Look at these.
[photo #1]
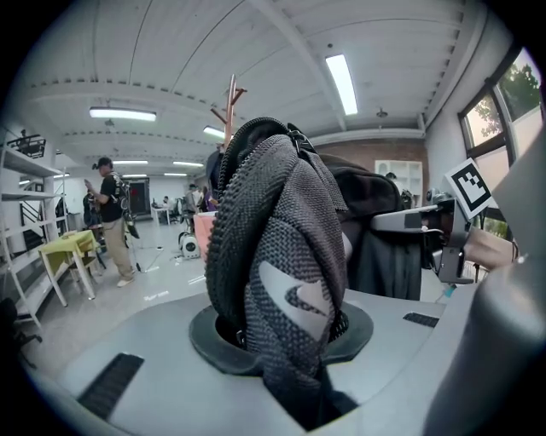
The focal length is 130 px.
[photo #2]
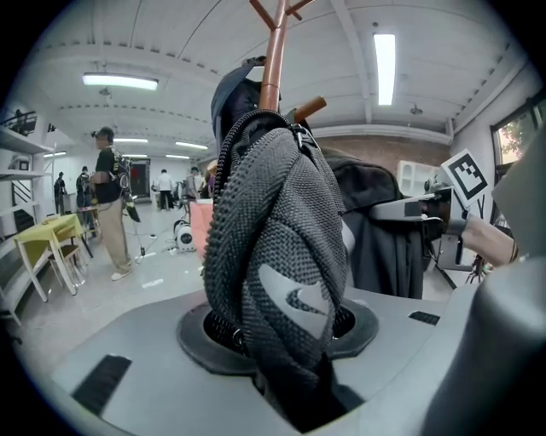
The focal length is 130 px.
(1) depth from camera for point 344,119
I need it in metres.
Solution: ~2.36 m
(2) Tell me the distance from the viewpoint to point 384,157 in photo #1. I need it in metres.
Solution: ~2.19 m
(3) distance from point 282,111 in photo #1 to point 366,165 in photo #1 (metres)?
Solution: ~2.25 m
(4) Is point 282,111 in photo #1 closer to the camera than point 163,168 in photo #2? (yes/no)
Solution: yes
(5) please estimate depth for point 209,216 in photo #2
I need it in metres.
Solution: ~1.33 m
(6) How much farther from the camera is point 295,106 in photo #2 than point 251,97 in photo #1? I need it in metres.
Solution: 0.45 m
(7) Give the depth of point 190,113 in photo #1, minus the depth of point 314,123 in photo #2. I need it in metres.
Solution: -1.02 m
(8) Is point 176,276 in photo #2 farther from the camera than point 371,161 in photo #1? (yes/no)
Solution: no
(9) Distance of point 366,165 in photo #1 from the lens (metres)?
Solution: ~2.53 m
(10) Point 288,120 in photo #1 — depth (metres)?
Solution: ~2.57 m
